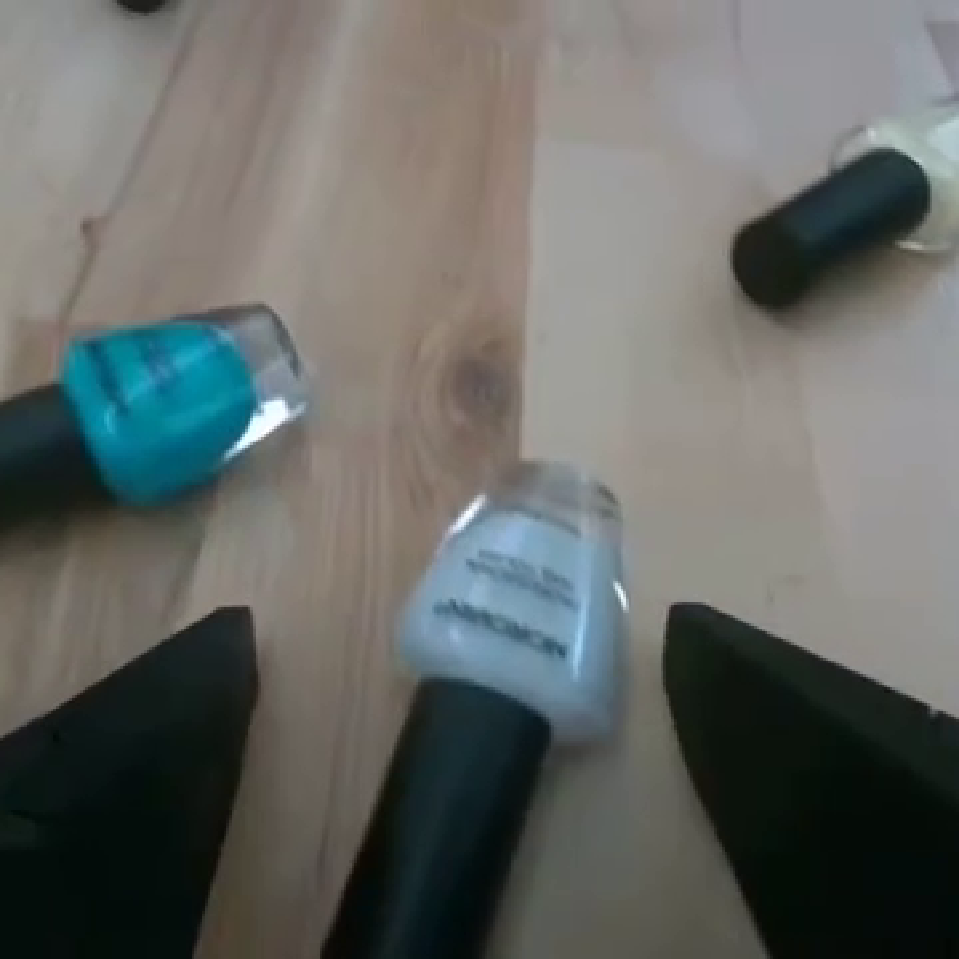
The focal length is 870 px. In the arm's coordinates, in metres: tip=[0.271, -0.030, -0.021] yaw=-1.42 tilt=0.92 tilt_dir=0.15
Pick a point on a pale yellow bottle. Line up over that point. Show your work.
Pale yellow bottle: pixel (917, 163)
Where the gripper would land: (468, 638)
Gap right in the image ≈ 0.079 m
Gap up in the image ≈ 0.081 m
Image right, in the arm's axes = (cos(yaw), sin(yaw)) = (cos(-1.42), sin(-1.42)) = (0.150, -0.989)
Image up, in the arm's axes = (-sin(yaw), cos(yaw)) = (0.989, 0.150)
Move = gap right * image right + gap up * image up = 0.079 * (0.150, -0.989) + 0.081 * (0.989, 0.150) = (0.092, -0.066) m
Target = tip + move = (0.271, -0.030) + (0.092, -0.066) = (0.363, -0.096) m
Distance to move = sqrt(0.092^2 + (-0.066)^2) = 0.113 m
Lined up to begin with (within 0.02 m)? 0.113 >= 0.02, so no
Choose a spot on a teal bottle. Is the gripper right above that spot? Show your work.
Teal bottle: pixel (158, 414)
Where the gripper would land: (468, 638)
Gap right in the image ≈ -0.041 m
Gap up in the image ≈ 0.025 m
Image right, in the arm's axes = (cos(yaw), sin(yaw)) = (cos(-1.42), sin(-1.42)) = (0.150, -0.989)
Image up, in the arm's axes = (-sin(yaw), cos(yaw)) = (0.989, 0.150)
Move = gap right * image right + gap up * image up = -0.041 * (0.150, -0.989) + 0.025 * (0.989, 0.150) = (0.019, 0.044) m
Target = tip + move = (0.271, -0.030) + (0.019, 0.044) = (0.290, 0.014) m
Distance to move = sqrt(0.019^2 + 0.044^2) = 0.048 m
Lined up (within 0.02 m)? 0.048 >= 0.02, so no
